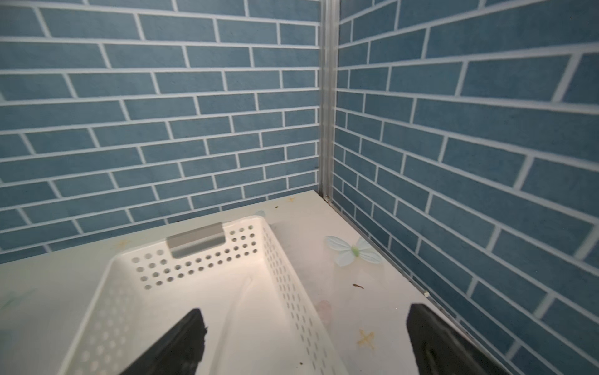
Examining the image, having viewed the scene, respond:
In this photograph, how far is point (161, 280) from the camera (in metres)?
0.335

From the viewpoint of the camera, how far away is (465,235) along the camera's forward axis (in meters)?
0.313

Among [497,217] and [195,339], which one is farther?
[497,217]

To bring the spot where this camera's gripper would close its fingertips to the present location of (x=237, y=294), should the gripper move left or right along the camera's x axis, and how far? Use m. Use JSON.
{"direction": "left", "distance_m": 0.103}

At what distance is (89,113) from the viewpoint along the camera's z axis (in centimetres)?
39.7

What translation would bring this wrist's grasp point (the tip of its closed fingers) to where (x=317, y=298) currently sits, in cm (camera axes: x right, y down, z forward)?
(2.2, 9.9, 22.9)

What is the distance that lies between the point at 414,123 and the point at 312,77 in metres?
0.271

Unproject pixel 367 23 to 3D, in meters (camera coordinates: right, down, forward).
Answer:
(0.125, -0.306, 0.404)

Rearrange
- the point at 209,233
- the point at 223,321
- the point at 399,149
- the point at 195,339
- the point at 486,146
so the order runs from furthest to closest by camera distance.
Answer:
the point at 399,149
the point at 209,233
the point at 223,321
the point at 486,146
the point at 195,339

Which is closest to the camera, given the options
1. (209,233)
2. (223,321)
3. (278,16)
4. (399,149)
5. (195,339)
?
(195,339)

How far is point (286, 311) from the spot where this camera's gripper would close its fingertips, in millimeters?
230

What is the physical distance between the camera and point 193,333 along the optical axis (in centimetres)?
8.9

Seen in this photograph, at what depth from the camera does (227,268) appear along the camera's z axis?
368 mm

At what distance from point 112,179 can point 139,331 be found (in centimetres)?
32.3

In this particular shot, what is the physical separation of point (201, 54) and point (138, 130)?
0.195 metres

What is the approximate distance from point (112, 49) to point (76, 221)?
0.343 metres

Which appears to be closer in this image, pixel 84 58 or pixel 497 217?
pixel 497 217

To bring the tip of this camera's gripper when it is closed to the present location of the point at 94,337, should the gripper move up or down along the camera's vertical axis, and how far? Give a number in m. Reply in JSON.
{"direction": "down", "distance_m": 0.086}

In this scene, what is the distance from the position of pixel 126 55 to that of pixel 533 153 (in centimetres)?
62.5

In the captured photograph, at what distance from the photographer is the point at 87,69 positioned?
37.3cm

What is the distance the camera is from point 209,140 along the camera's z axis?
0.483 m

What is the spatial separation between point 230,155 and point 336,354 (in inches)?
17.54

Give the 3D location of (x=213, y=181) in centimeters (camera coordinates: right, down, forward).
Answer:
(-22.1, -3.1, 52.4)

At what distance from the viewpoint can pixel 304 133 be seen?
22.06 inches

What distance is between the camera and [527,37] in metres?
0.216

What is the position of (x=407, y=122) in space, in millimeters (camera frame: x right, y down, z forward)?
(183, -117, 368)

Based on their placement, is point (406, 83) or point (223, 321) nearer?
point (223, 321)
